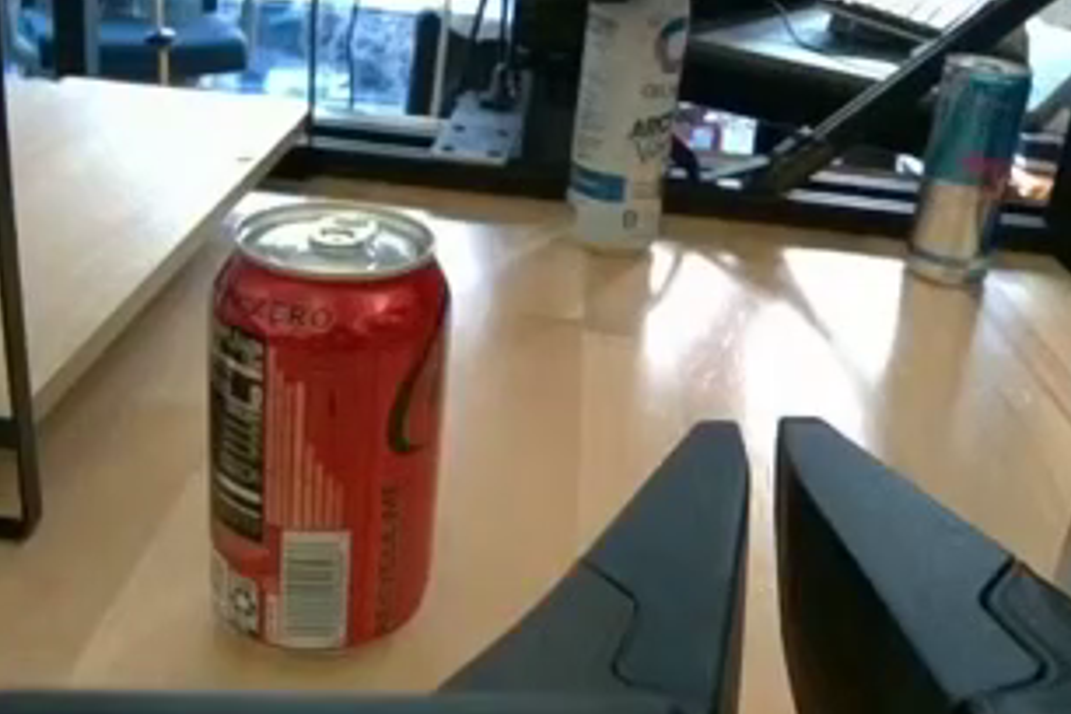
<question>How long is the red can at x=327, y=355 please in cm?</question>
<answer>~12.8 cm</answer>
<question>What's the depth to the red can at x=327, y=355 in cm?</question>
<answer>~28.6 cm</answer>
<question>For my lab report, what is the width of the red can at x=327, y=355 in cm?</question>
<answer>~6.0 cm</answer>
